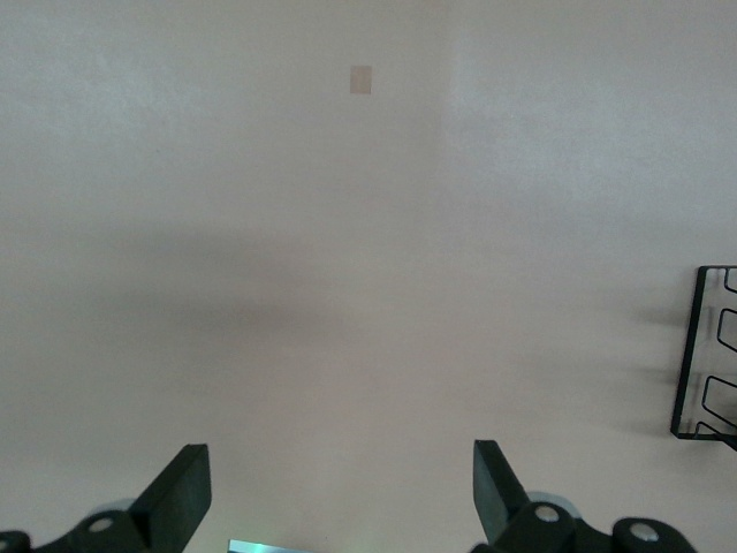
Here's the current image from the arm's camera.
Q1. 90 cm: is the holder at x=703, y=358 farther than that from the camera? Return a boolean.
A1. False

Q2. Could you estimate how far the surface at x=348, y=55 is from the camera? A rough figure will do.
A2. ~50 cm.

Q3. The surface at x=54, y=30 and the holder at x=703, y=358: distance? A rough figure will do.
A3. ~87 cm.

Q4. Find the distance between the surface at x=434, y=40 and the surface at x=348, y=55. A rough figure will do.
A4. ~10 cm.

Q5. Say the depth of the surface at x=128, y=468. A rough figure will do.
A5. ~62 cm.

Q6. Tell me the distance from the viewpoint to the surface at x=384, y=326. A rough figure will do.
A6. ~56 cm.

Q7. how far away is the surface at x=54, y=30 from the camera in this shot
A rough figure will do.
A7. ~50 cm.

